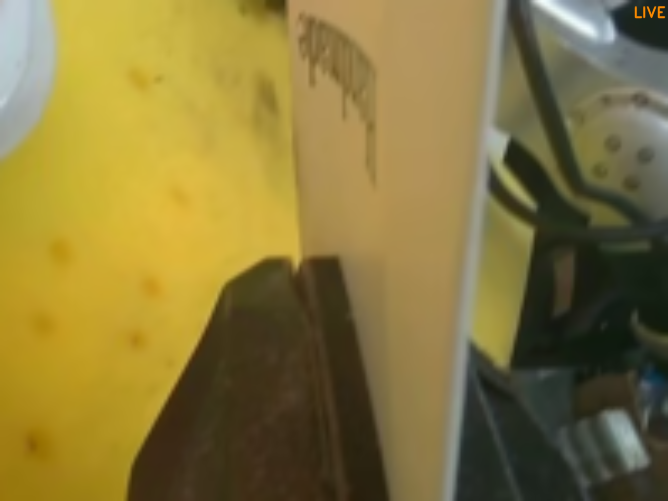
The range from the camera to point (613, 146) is 313 mm.
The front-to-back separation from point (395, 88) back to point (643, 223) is 257 mm.
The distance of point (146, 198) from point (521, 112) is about 158 mm.
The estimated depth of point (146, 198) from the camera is 200 mm.
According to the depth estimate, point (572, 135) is 312 mm from the camera.
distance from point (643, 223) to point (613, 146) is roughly 31 mm
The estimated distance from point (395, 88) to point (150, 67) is 178 mm.
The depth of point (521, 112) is 305 mm.
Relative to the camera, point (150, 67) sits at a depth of 226 mm.
